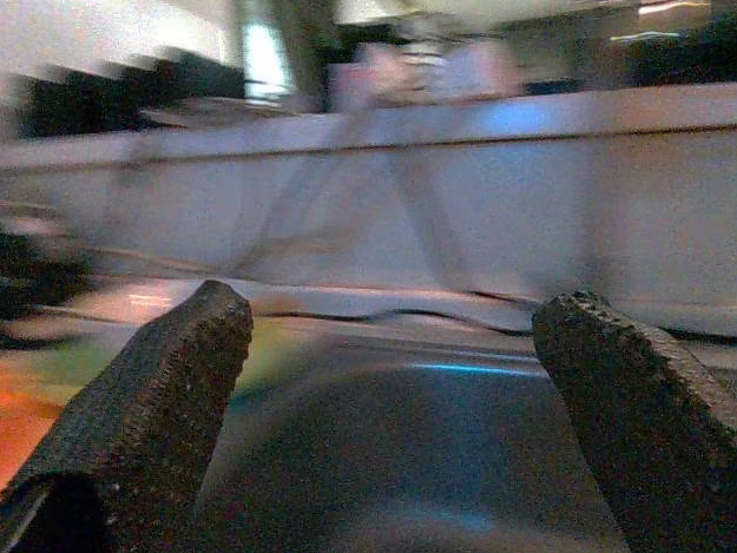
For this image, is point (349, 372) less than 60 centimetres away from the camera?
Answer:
yes
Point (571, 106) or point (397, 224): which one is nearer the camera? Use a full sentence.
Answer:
Point (571, 106) and point (397, 224) differ in depth, and the closer of them is point (571, 106).
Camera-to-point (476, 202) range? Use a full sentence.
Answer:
In this image, the depth of point (476, 202) is roughly 47.5 centimetres.
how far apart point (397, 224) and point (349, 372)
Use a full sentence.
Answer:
The distance from point (397, 224) to point (349, 372) is 16.8 centimetres.
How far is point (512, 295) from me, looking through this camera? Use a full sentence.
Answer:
Seen from the camera, point (512, 295) lies at a depth of 48.1 centimetres.
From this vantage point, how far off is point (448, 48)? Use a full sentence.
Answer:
In camera coordinates, point (448, 48) has a depth of 44.4 centimetres.
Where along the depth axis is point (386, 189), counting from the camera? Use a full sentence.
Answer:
Point (386, 189) lies at roughly 50.0 centimetres from the camera.
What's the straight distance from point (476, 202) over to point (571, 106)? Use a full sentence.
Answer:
Taking depth into account, point (476, 202) and point (571, 106) are 11.9 centimetres apart.
